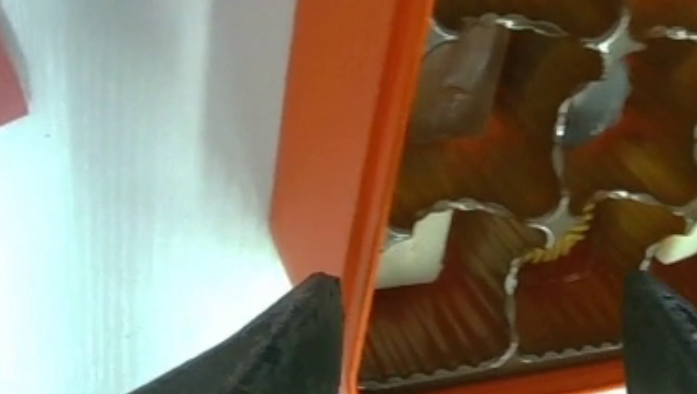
[request] What's the distance from my viewpoint to the spot at pixel <113, 6>?
A) 173 mm
B) 94 mm
[reply] A
[request] In this picture, how far from the camera is the spot at pixel <8, 137>?
A) 182 mm
B) 322 mm
C) 58 mm
D) 103 mm
[reply] A
[request] For this image, determine the depth of the spot at pixel <596, 2>.
A) 173 mm
B) 123 mm
[reply] A
[request] How far does the spot at pixel <75, 10> lie from the point of view of this shot?
A) 100 mm
B) 296 mm
C) 58 mm
D) 172 mm
[reply] D
[request] Which lies at a shorter distance from the camera: the spot at pixel <343, 62> or the spot at pixel <15, 286>?
A) the spot at pixel <343, 62>
B) the spot at pixel <15, 286>
[reply] A
